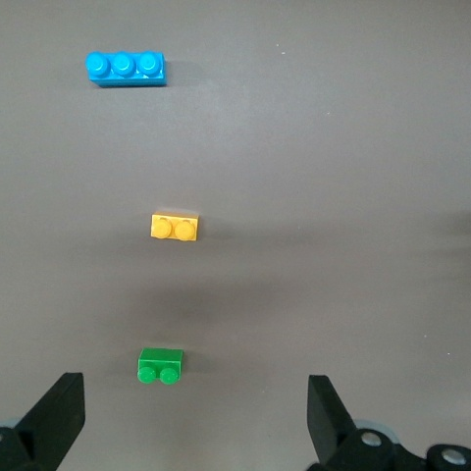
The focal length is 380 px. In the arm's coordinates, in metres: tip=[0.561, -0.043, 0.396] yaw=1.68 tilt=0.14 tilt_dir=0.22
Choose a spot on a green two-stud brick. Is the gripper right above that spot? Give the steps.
Green two-stud brick: at (161, 363)
Going straight down, the gripper lands at: (209, 219)
Gap right in the image ≈ -0.077 m
Gap up in the image ≈ -0.206 m
Image right, in the arm's axes = (cos(yaw), sin(yaw)) = (cos(1.68), sin(1.68)) = (-0.109, 0.994)
Image up, in the arm's axes = (-sin(yaw), cos(yaw)) = (-0.994, -0.109)
Move = gap right · image right + gap up · image up = -0.077 · (-0.109, 0.994) + (-0.206) · (-0.994, -0.109) = (0.213, -0.054) m
New position = tip + move = (0.561, -0.043) + (0.213, -0.054) = (0.774, -0.097) m
Length of the move = √(0.213² + (-0.054)²) = 0.220 m
Lined up (within 0.02 m)? 0.220 ≥ 0.02, so no
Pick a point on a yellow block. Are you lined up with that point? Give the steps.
Yellow block: at (167, 225)
Going straight down, the gripper lands at: (209, 219)
Gap right in the image ≈ -0.056 m
Gap up in the image ≈ 0.002 m
Image right, in the arm's axes = (cos(yaw), sin(yaw)) = (cos(1.68), sin(1.68)) = (-0.109, 0.994)
Image up, in the arm's axes = (-sin(yaw), cos(yaw)) = (-0.994, -0.109)
Move = gap right · image right + gap up · image up = -0.056 · (-0.109, 0.994) + 0.002 · (-0.994, -0.109) = (0.004, -0.056) m
New position = tip + move = (0.561, -0.043) + (0.004, -0.056) = (0.565, -0.099) m
Length of the move = √(0.004² + (-0.056)²) = 0.056 m
Lined up (within 0.02 m)? 0.056 ≥ 0.02, so no
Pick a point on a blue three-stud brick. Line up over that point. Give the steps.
Blue three-stud brick: at (111, 69)
Going straight down, the gripper lands at: (209, 219)
Gap right in the image ≈ -0.117 m
Gap up in the image ≈ 0.202 m
Image right, in the arm's axes = (cos(yaw), sin(yaw)) = (cos(1.68), sin(1.68)) = (-0.109, 0.994)
Image up, in the arm's axes = (-sin(yaw), cos(yaw)) = (-0.994, -0.109)
Move = gap right · image right + gap up · image up = -0.117 · (-0.109, 0.994) + 0.202 · (-0.994, -0.109) = (-0.188, -0.138) m
New position = tip + move = (0.561, -0.043) + (-0.188, -0.138) = (0.373, -0.181) m
Length of the move = √((-0.188)² + (-0.138)²) = 0.233 m
Lined up before the move (within 0.02 m)? 0.233 ≥ 0.02, so no
